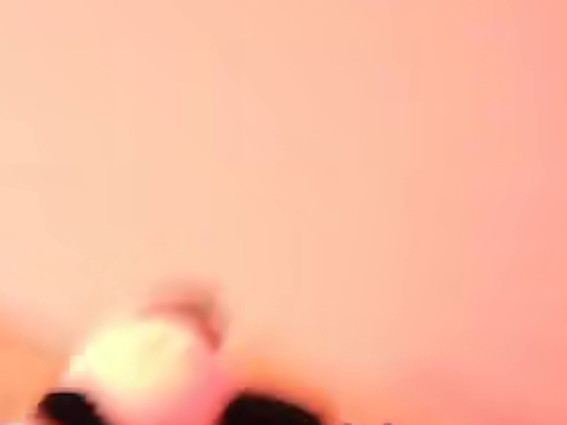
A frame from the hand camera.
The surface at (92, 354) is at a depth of three hundred eighty millimetres.
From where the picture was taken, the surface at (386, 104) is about five hundred forty-three millimetres away.
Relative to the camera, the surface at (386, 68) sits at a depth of five hundred thirty-five millimetres.
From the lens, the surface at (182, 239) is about six hundred forty-six millimetres away.
